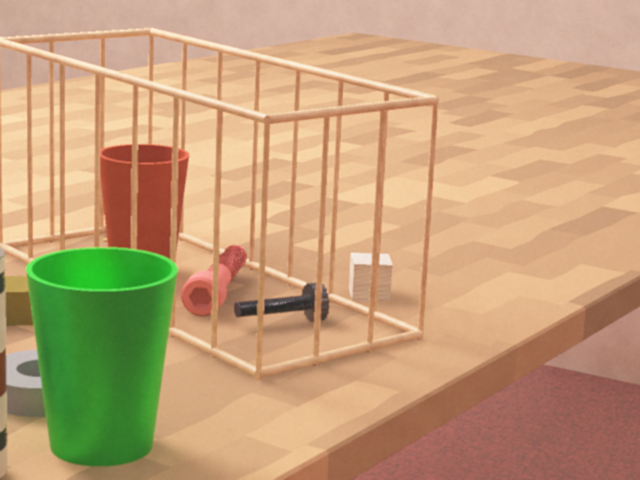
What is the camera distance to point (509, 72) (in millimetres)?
2291

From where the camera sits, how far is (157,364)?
85.7 cm

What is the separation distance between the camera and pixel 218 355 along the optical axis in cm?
102.8

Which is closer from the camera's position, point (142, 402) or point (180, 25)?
point (142, 402)

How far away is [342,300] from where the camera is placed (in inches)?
45.37

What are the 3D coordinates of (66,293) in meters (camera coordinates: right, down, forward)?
(-0.138, 0.029, 0.819)

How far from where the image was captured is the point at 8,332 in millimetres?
1068

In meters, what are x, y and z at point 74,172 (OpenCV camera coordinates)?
(-0.251, -0.069, 1.542)

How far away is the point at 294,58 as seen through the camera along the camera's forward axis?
2330 millimetres

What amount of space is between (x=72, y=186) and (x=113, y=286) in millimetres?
605

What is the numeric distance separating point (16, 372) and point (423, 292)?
30.3 centimetres

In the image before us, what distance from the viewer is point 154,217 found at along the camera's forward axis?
117.6cm

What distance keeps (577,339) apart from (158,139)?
2.248 ft

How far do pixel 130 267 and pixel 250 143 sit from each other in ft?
2.73

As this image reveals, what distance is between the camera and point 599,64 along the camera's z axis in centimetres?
329.9

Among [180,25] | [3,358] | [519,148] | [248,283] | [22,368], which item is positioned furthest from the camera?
[180,25]

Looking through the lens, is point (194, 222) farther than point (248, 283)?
Yes
